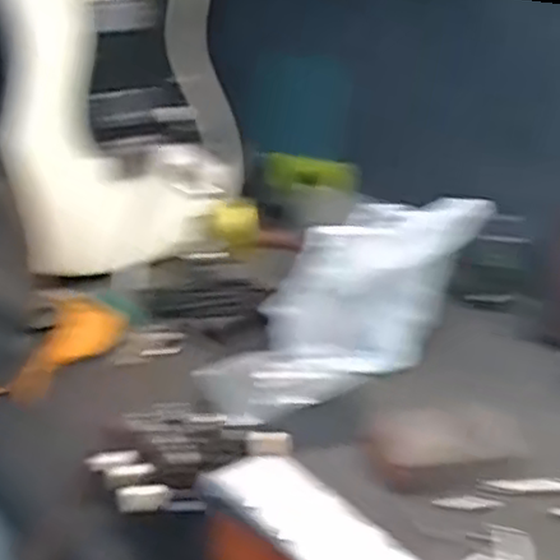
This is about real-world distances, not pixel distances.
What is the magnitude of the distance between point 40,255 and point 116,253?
109mm

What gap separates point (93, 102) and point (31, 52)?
3.60 inches

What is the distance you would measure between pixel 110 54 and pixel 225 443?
1.614 ft

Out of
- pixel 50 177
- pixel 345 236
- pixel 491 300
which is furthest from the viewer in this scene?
pixel 491 300

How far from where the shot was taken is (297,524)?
1.581 feet

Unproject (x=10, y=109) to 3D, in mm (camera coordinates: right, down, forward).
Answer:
(-276, -175, 794)

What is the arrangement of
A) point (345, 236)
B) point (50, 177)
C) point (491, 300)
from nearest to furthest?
1. point (345, 236)
2. point (50, 177)
3. point (491, 300)

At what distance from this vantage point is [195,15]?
3.135 ft

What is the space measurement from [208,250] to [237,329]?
18.6 centimetres

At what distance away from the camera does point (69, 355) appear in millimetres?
752

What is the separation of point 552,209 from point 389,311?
0.829 ft

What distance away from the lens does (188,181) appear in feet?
3.27

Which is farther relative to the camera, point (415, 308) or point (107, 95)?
point (107, 95)

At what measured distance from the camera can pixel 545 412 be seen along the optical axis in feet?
2.62

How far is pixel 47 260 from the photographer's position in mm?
841

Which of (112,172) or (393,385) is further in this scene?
(112,172)

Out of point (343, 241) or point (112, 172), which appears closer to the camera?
point (343, 241)

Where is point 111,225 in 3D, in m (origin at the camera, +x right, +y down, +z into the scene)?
(-0.196, -0.064, 0.912)

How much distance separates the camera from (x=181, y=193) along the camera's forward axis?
3.247ft

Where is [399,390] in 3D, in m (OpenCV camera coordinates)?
(0.108, 0.101, 0.738)

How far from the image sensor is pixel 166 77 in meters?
0.96

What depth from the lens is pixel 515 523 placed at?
598 mm

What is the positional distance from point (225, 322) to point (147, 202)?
0.23 m
